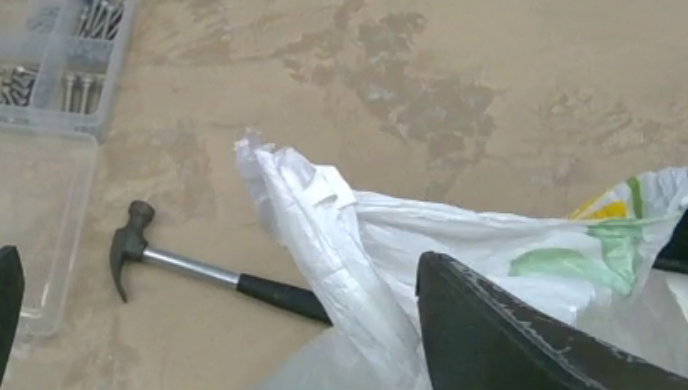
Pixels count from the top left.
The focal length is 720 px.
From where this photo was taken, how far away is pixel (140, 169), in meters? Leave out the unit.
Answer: 0.493
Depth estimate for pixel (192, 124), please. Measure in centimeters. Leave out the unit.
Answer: 51.4
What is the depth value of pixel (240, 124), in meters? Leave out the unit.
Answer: 0.520
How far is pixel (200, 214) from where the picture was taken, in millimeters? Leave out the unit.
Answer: 484
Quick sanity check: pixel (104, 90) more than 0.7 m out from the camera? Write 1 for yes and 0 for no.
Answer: 0
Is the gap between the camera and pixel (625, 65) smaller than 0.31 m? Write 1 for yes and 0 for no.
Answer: 0
